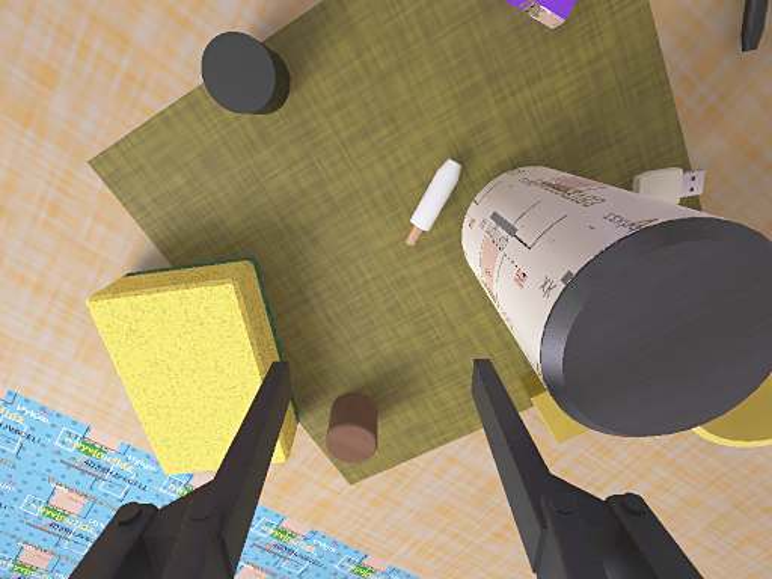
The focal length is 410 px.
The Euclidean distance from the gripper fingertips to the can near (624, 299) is 7.9 centimeters.
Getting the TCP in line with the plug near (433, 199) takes 2.6 centimeters to the right and 4.7 centimeters up.
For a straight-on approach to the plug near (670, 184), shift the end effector 14.4 centimeters to the right and 5.3 centimeters up.
